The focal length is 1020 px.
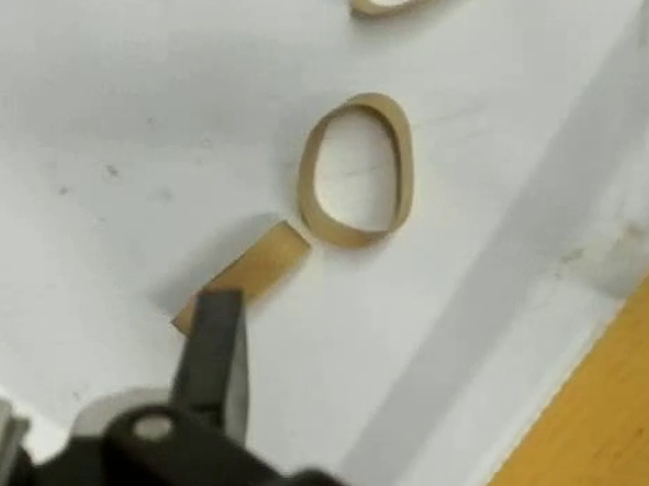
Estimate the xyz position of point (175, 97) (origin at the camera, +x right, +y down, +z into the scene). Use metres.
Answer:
(-0.048, -0.047, 0.325)

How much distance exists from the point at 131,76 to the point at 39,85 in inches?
1.37

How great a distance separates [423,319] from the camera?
0.326m

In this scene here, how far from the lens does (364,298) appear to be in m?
0.330

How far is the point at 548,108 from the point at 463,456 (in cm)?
12.1

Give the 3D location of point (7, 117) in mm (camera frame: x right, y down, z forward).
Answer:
(-108, -43, 348)

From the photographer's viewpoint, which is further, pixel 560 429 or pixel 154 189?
pixel 560 429

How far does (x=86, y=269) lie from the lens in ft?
1.184

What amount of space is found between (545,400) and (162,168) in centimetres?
14.5

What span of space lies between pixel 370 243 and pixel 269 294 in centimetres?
4.4

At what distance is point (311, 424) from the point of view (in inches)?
13.96

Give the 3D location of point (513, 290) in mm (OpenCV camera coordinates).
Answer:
(58, 14, 312)

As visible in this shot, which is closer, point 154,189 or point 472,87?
point 472,87

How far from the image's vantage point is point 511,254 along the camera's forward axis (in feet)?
1.011

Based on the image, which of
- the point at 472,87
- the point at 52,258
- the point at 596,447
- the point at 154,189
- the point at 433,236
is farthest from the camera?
the point at 596,447

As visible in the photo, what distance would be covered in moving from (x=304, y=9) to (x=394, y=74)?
0.033 meters

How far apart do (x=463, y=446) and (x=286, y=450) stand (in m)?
0.065

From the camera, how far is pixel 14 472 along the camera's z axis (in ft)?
0.354

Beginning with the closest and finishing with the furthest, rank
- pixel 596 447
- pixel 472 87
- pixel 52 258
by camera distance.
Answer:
pixel 472 87 < pixel 52 258 < pixel 596 447

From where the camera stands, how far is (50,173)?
35.1 centimetres

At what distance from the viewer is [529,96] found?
0.947 feet

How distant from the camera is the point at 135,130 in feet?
1.097

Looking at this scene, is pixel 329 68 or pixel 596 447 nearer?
pixel 329 68
